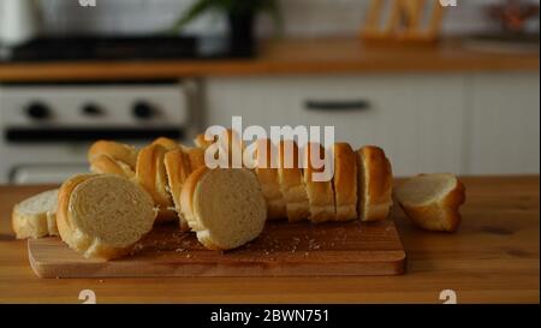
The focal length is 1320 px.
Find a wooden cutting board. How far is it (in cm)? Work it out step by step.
Pixel: (244, 260)
Edges: (31, 260), (403, 249)
Apparent size = √((403 − 31)² + (260 − 249)²) = 372 px
Physical size ≈ 38.4 cm
Distance = focal length × physical size ÷ apparent size = 1320 × 38.4 ÷ 372 = 136.3 cm
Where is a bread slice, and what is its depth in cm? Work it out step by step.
Pixel: (103, 215)
Edges: (58, 212), (154, 218)
Apparent size = √((154 − 58)² + (218 − 212)²) = 96 px
Physical size ≈ 10.0 cm
Distance = focal length × physical size ÷ apparent size = 1320 × 10.0 ÷ 96 = 137.5 cm
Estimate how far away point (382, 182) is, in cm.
143.9
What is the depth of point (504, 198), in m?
1.592
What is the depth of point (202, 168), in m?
1.388
